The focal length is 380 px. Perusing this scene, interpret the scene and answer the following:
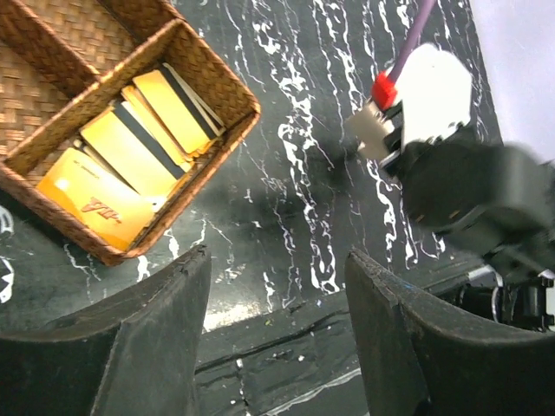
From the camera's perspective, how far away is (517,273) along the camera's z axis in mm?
255

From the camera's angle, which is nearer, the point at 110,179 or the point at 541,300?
the point at 110,179

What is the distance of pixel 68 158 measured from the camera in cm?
31.9

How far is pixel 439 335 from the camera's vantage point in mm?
65

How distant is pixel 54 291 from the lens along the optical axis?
1.021 feet

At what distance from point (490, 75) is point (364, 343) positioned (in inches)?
32.77

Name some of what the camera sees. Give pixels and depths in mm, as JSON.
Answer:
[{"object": "thin orange-gold plastic credit cards", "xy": [129, 147], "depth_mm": 346}, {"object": "brown woven tray", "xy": [235, 94], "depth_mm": 361}]

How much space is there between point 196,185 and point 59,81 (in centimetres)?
14.6

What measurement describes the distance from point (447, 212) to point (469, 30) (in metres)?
0.72

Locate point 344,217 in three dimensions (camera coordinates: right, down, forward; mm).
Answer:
(88, 13, 492)

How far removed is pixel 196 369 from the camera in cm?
36.7

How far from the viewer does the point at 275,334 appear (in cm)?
41.5

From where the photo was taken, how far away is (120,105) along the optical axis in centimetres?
34.7

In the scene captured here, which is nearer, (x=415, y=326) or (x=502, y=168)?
(x=415, y=326)

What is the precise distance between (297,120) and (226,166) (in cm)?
12.1

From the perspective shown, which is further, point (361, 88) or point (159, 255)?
point (361, 88)

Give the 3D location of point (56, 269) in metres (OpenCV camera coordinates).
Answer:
(-0.186, 0.051, 0.315)

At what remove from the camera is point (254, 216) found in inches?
16.59
